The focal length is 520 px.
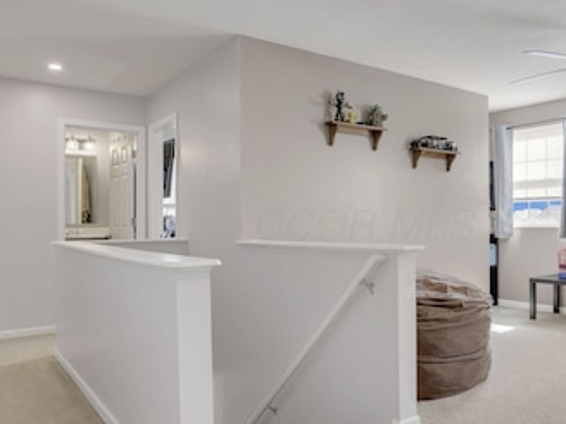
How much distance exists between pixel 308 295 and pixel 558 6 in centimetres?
247

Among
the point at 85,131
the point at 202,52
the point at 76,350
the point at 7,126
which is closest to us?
the point at 76,350

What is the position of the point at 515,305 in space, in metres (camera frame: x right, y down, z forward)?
(2.88, 1.17, 6.09)

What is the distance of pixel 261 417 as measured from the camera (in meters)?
3.82

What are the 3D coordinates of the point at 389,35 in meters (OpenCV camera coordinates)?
(0.81, -1.33, 3.89)

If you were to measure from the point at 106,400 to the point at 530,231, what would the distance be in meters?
4.99

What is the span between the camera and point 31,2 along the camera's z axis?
357 cm

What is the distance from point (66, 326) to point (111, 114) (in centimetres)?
255

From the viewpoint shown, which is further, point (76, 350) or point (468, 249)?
point (468, 249)

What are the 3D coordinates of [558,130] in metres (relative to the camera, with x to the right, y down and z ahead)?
(3.21, -0.96, 5.69)

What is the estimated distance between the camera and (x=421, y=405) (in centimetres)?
294

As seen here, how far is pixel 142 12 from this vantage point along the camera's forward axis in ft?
12.0

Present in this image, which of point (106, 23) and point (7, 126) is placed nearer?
point (106, 23)

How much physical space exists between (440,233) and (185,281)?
383 centimetres

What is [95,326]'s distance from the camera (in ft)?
10.7

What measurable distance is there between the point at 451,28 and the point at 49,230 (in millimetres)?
4195

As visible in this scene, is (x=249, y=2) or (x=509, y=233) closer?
(x=249, y=2)

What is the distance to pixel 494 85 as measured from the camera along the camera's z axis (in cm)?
516

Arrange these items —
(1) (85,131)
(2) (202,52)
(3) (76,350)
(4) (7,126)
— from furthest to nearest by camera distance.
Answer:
1. (1) (85,131)
2. (4) (7,126)
3. (2) (202,52)
4. (3) (76,350)

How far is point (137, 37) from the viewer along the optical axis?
13.5ft

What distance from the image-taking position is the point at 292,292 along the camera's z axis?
3.50 meters

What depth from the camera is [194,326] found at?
2.00m

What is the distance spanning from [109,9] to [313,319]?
240 centimetres
